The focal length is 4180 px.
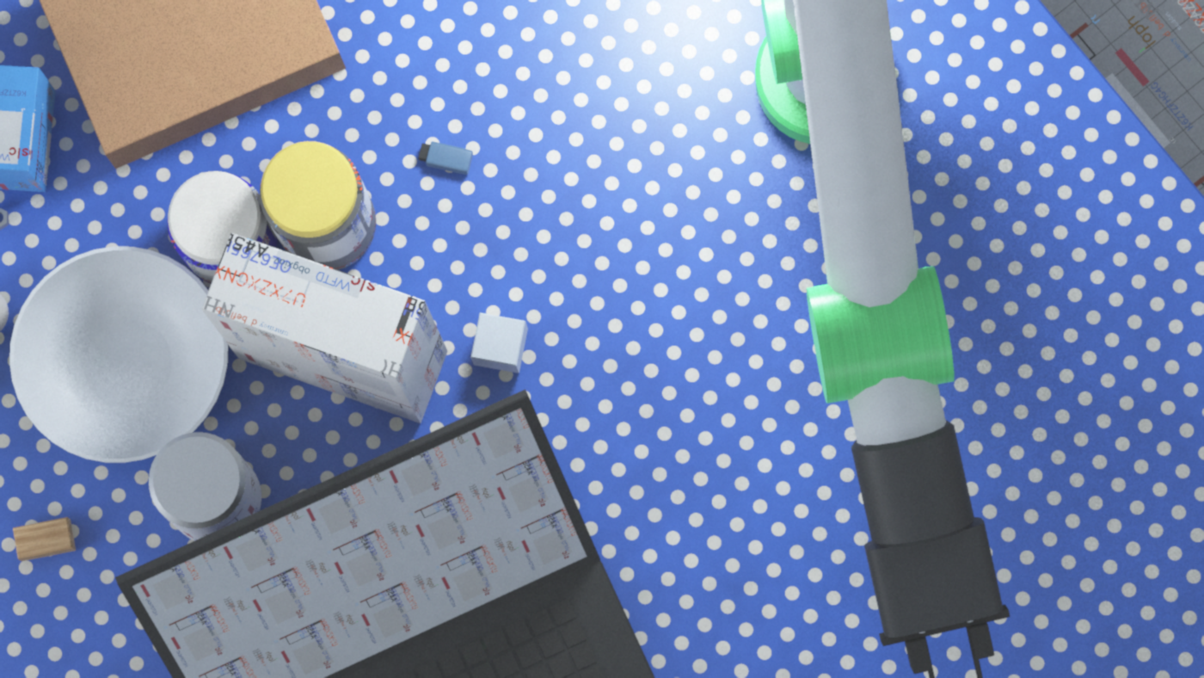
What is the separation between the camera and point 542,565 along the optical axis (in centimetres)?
323.0

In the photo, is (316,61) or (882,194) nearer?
(882,194)

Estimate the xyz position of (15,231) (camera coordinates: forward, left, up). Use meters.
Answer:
(3.324, 0.467, 0.086)

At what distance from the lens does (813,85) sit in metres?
2.82

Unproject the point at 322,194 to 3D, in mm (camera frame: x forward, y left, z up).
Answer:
(3173, 212, 109)

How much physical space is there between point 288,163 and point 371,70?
184 mm

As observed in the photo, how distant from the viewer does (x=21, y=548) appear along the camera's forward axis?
10.704 feet

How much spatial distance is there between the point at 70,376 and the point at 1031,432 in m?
0.76

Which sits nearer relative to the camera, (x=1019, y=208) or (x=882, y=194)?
(x=882, y=194)

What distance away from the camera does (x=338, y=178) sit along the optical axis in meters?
3.17

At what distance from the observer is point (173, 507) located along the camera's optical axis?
3.17 m

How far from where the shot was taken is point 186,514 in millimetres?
3168

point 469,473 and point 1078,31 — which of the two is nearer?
point 469,473

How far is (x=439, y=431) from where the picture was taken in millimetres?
3098

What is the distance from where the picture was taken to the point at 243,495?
3177 millimetres

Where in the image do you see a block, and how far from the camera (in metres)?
(44,539), 3.263 metres

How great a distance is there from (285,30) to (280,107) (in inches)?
2.92

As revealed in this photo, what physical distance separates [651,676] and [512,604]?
122 millimetres
